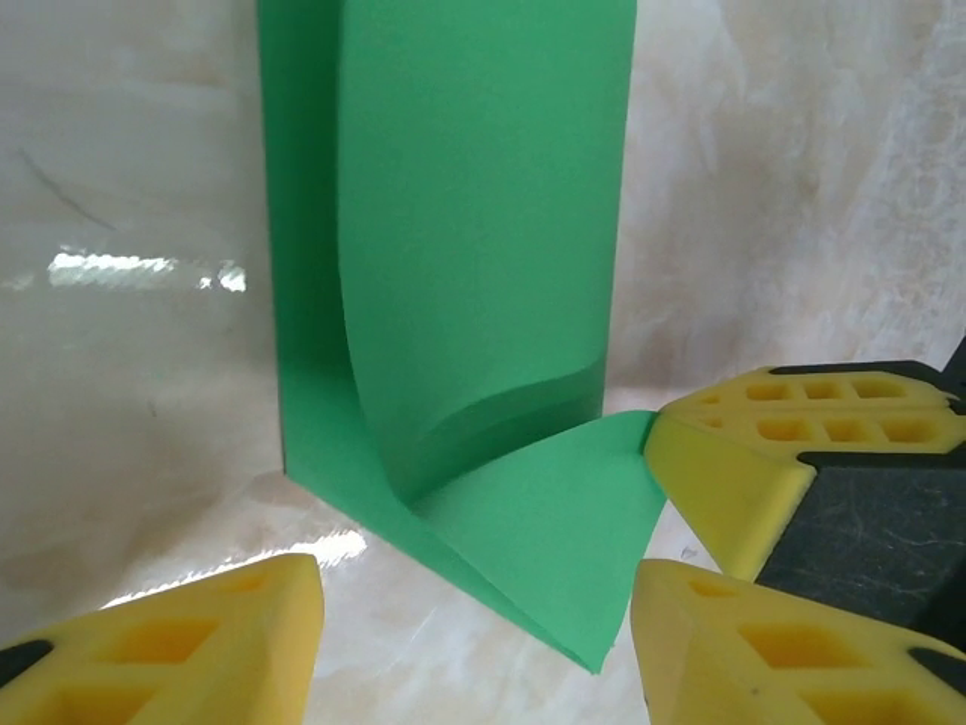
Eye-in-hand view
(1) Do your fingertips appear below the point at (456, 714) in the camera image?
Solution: no
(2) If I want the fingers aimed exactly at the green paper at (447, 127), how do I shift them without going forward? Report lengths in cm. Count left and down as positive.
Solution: 0.6, -6.3
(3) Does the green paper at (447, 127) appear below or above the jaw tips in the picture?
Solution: above
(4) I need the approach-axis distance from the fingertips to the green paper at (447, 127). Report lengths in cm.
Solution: 5.3
